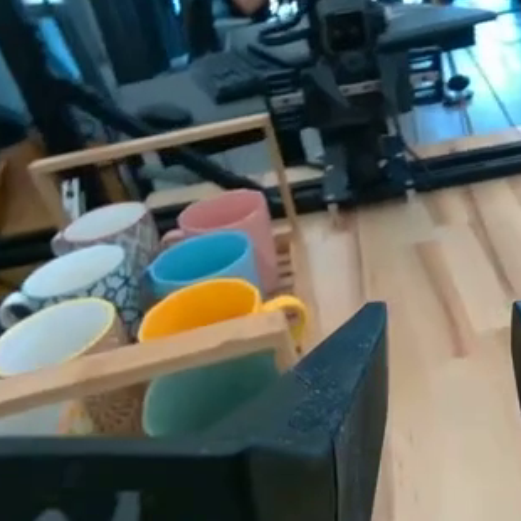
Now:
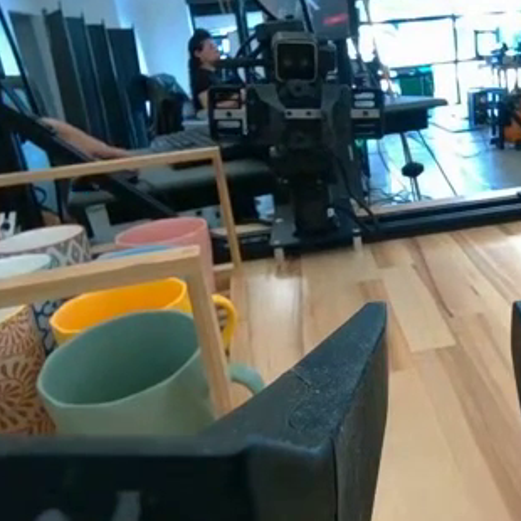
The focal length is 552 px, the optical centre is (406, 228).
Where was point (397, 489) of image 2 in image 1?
[470, 496]
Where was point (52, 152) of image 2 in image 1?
[104, 119]
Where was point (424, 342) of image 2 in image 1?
[486, 321]
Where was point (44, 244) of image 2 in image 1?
[114, 231]
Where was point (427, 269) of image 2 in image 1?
[484, 228]
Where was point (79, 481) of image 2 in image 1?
on the gripper
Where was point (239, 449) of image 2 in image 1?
on the gripper
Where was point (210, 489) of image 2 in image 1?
on the gripper
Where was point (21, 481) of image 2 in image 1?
on the gripper
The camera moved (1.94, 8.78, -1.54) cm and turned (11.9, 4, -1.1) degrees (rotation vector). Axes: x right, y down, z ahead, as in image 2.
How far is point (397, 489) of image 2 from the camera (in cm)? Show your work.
In image 1: (470, 496)
Lens distortion: small
With the camera's turn undone = (470, 496) rotated by (-11.9, -4, 1.1) degrees = (430, 655)
Parallax in y = 655 - 489 = 166 px
Pixels from centre = 655 - 228 = 427 px
Depth = (focal length × move down - pixels from centre × move ahead) / parallax = (552 × 8.78 - 427 × (-1.54)) / 166 = (4846.56 - (-657.58)) / 166 = 5504.14 / 166 = 33.2 cm
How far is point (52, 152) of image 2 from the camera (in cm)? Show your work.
In image 1: (104, 119)
Lens distortion: small
With the camera's turn undone = (104, 119) rotated by (-11.9, -4, 1.1) degrees = (60, 227)
Parallax in y = 227 - 152 = 75 px
Pixels from centre = 227 - 228 = -1 px
Depth = (focal length × move down - pixels from centre × move ahead) / parallax = (552 × 8.78 - (-1) × (-1.54)) / 75 = (4846.56 - 1.54) / 75 = 4845.02 / 75 = 64.6 cm
